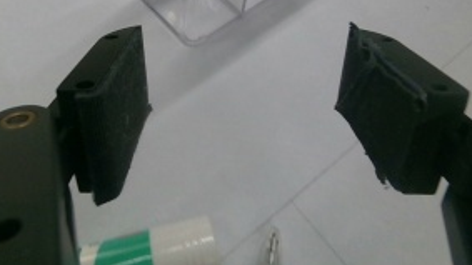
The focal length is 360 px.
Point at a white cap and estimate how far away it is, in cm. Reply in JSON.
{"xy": [184, 249], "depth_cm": 14.3}
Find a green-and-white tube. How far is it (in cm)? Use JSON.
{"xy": [164, 257], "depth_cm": 14.0}
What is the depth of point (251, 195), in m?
0.179
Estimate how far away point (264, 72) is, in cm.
21.7
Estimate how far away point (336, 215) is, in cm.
17.7
